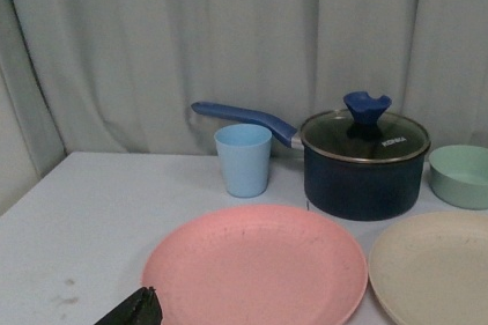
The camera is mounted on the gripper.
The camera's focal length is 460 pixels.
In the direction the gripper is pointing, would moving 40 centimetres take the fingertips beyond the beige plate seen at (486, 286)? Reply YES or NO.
YES

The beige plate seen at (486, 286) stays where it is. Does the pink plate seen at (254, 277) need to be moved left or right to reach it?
right

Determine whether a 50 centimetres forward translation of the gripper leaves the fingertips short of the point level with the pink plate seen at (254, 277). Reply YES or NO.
NO

